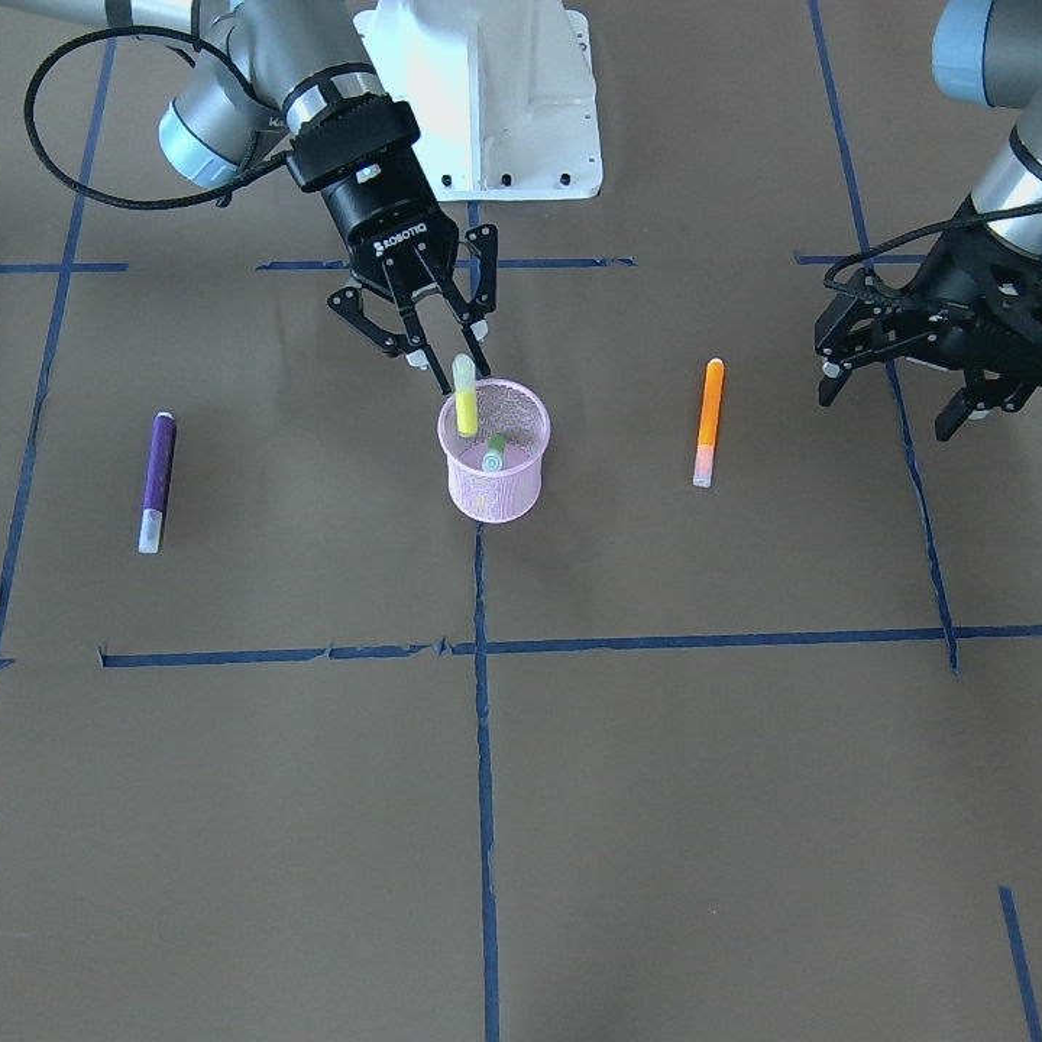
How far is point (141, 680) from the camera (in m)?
0.812
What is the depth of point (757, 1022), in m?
0.727
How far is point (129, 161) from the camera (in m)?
1.023
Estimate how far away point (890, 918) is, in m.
0.760
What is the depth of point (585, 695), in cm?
81.9
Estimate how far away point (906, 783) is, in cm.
80.7
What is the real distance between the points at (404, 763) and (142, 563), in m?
0.286
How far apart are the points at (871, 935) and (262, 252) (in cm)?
81.9
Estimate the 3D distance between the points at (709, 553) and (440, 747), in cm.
28.7
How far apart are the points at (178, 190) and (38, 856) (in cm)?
64.8
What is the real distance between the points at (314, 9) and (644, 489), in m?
0.457
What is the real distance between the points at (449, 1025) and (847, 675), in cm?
41.7
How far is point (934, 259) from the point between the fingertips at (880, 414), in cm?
13.7
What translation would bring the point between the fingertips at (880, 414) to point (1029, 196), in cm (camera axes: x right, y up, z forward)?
2.3, 10.0, -17.7
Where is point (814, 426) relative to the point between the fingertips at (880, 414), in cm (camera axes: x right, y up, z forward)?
0.6, 1.3, 20.5
